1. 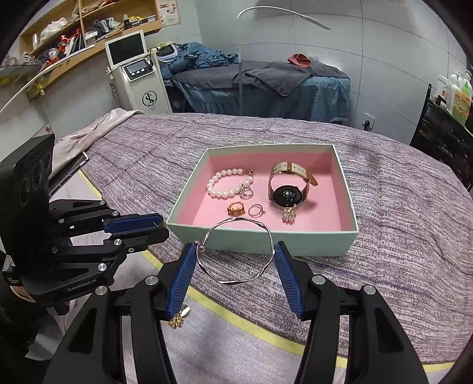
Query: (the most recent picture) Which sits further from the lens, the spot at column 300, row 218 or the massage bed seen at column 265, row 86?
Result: massage bed seen at column 265, row 86
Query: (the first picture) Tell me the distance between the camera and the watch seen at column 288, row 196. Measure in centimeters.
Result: 23.2
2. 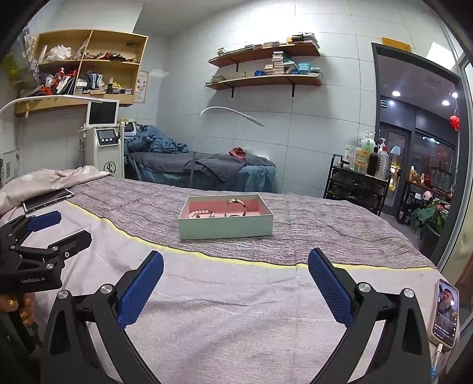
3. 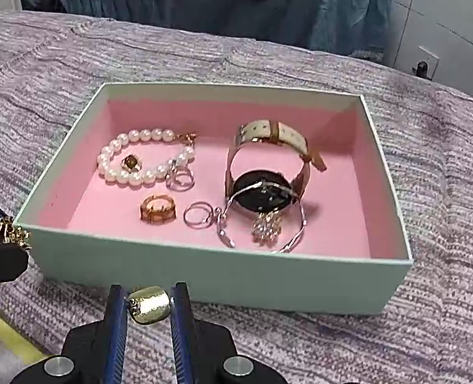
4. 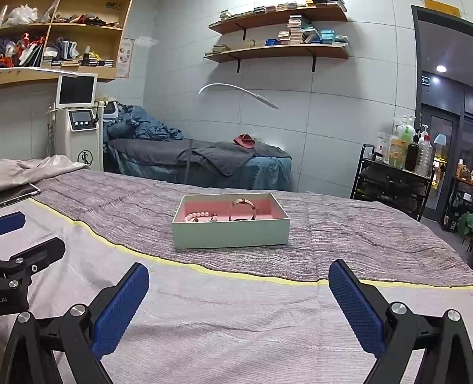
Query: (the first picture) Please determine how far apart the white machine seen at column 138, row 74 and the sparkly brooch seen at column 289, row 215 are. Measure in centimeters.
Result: 152.5
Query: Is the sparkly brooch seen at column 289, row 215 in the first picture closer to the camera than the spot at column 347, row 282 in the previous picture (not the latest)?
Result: no
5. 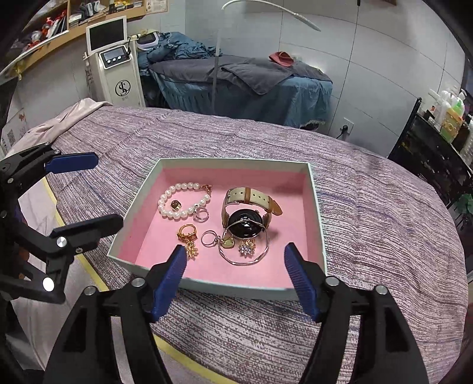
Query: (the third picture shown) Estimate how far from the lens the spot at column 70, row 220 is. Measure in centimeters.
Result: 23.2
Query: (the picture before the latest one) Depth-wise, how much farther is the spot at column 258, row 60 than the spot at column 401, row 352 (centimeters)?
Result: 157.2
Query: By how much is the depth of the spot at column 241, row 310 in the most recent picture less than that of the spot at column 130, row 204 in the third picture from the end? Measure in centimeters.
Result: 9.9
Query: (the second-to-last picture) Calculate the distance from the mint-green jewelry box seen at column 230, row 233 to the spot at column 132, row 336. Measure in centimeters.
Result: 22.9
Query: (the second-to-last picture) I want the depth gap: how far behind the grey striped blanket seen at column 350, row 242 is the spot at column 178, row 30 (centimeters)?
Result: 176.4
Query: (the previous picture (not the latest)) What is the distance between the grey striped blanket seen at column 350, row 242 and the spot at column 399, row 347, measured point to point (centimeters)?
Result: 37.7
